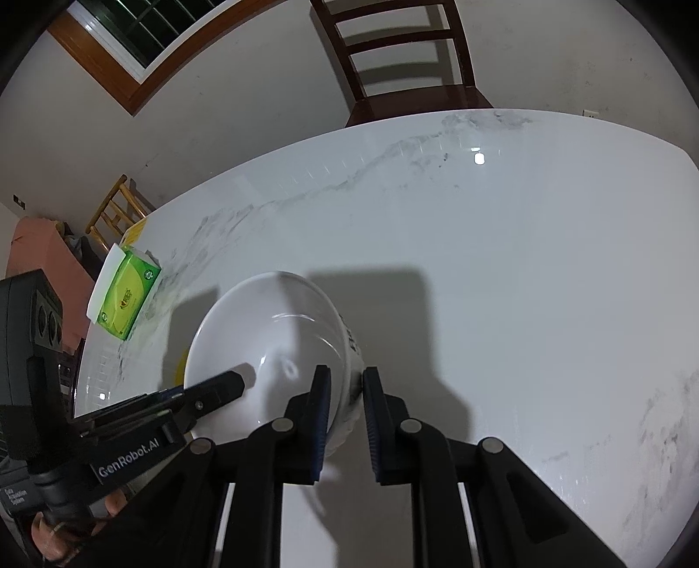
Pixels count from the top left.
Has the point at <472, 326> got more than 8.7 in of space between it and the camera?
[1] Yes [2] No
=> 2
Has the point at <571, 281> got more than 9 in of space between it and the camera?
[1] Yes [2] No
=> 2
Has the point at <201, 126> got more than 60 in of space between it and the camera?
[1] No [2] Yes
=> 1
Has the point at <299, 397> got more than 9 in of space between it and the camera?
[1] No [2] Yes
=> 1
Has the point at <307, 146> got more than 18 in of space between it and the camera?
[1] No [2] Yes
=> 1
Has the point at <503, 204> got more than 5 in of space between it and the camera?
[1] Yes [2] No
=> 1
